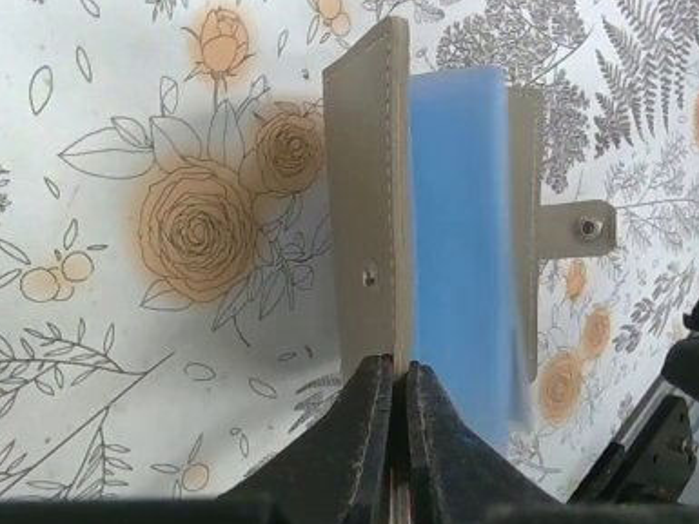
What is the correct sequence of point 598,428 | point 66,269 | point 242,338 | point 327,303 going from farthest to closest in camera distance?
point 598,428, point 327,303, point 242,338, point 66,269

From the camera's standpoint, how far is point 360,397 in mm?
117

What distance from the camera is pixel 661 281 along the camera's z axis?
1.395ft

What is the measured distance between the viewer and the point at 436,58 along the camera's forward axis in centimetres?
27.9

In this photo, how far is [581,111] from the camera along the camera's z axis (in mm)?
350

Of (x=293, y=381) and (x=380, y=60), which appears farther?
(x=293, y=381)

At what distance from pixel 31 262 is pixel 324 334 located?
3.97 inches

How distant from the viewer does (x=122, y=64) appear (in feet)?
0.657

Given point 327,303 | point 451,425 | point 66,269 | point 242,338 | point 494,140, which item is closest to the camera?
point 451,425

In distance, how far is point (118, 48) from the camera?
0.199 metres

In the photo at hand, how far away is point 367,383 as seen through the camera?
0.125 metres

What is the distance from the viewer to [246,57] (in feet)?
0.737

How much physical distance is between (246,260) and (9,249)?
69mm

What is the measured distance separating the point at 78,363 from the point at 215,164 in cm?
7.0

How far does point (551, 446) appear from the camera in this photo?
1.173 feet

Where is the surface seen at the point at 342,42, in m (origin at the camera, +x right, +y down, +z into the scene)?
(-0.002, -0.075, 0.249)

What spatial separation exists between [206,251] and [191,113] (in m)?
0.041

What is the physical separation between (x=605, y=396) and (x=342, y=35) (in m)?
0.256

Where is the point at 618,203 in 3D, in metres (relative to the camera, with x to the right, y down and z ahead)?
(0.147, -0.032, 0.380)

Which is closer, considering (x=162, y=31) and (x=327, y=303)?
(x=162, y=31)

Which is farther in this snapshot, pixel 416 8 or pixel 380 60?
pixel 416 8

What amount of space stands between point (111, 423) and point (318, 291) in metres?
0.081

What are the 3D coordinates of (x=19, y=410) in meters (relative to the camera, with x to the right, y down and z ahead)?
(-0.085, 0.039, 0.189)
